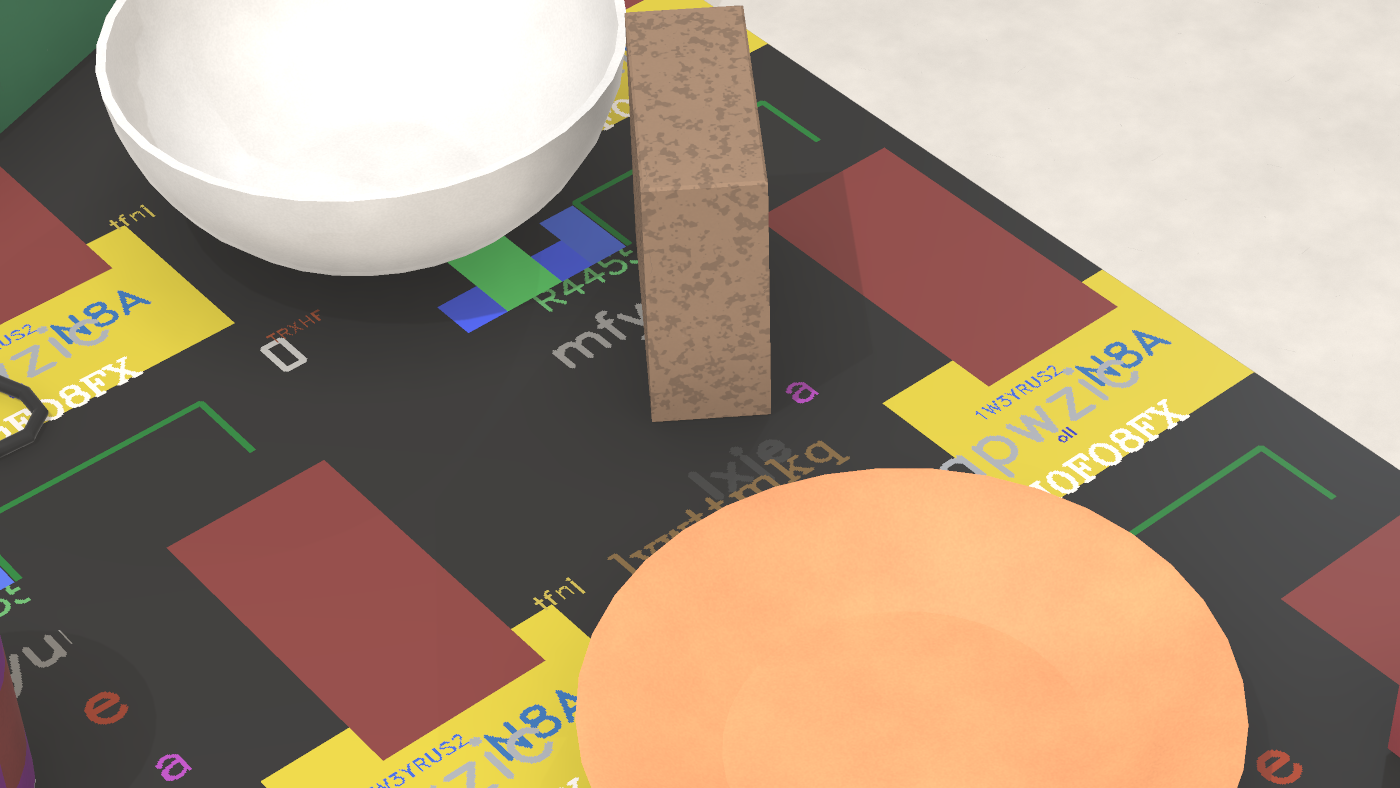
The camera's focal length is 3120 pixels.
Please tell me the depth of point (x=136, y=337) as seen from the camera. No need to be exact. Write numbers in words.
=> ninety-five centimetres
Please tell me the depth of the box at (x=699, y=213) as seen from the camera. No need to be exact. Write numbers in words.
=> eighty-six centimetres
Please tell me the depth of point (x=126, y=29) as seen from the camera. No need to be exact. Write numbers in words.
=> ninety-seven centimetres
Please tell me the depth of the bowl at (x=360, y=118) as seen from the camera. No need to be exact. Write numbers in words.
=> one hundred two centimetres
